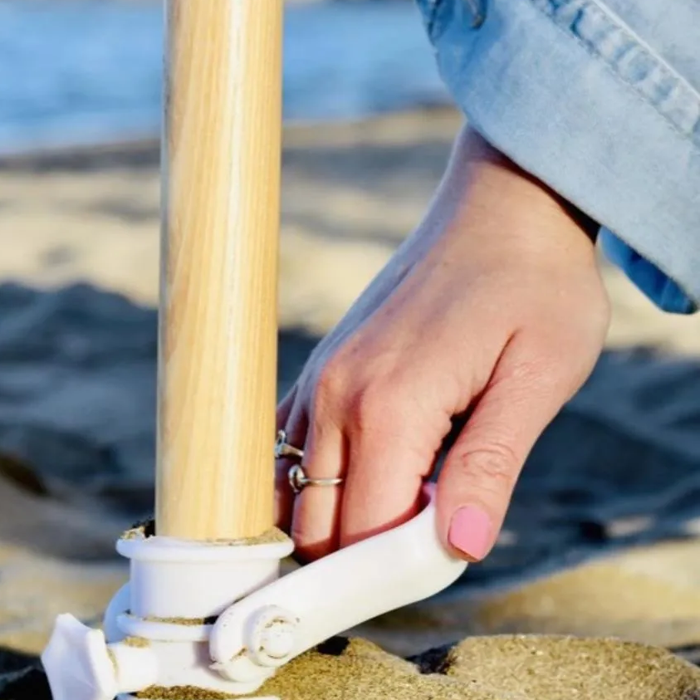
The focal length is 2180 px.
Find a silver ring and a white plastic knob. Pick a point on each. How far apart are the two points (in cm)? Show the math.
Silver ring: pixel (305, 480), depth ≈ 72.4 cm
White plastic knob: pixel (91, 672), depth ≈ 68.3 cm
Offset in the image plane ≈ 8.9 cm
Depth offset = 72.4 − 68.3 = 4.1 cm
Straight-line distance = √(offset in the image plane² + depth offset²) = √(8.9² + 4.1²) = 9.8 cm
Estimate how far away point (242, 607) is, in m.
0.670
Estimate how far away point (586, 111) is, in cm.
70.0
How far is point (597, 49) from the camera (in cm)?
69.4
